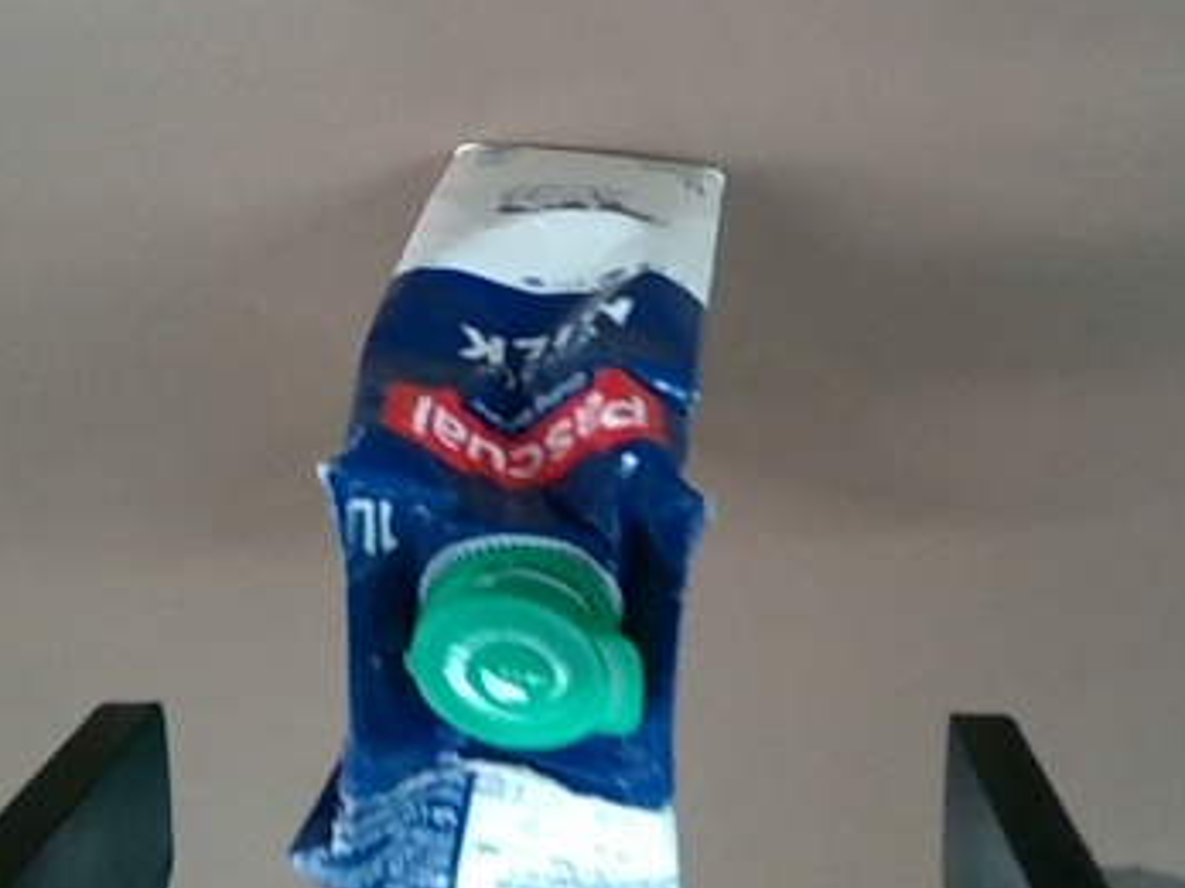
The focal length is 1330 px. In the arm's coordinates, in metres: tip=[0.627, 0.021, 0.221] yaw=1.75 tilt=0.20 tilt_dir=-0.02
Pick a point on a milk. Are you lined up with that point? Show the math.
Milk: at (534, 568)
Where the gripper would land: (586, 634)
Offset right in the image: about -0.008 m
Offset up in the image: about 0.007 m
Image right, in the arm's axes = (cos(yaw), sin(yaw)) = (cos(1.75), sin(1.75)) = (-0.178, 0.984)
Image up, in the arm's axes = (-sin(yaw), cos(yaw)) = (-0.984, -0.178)
Move = offset right * image right + offset up * image up = -0.008 * (-0.178, 0.984) + 0.007 * (-0.984, -0.178) = (-0.005, -0.009) m
Target = tip + move = (0.627, 0.021) + (-0.005, -0.009) = (0.622, 0.012) m
Length of the move = sqrt((-0.005)^2 + (-0.009)^2) = 0.010 m
Lined up (within 0.02 m)? 0.010 < 0.02, so yes
